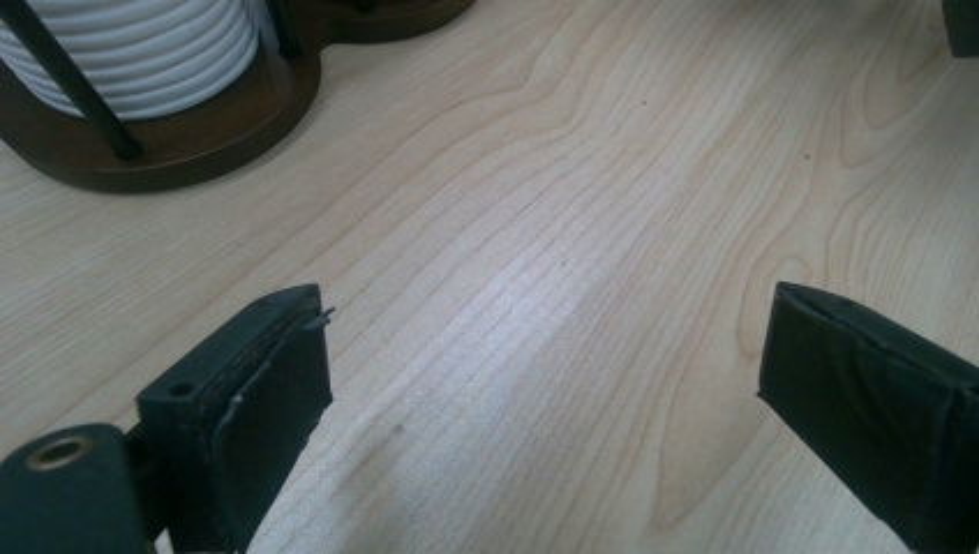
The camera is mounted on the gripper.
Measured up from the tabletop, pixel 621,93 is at 0.000 meters.
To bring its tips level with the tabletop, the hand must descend 0.032 meters.
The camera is 0.132 meters above the tabletop.
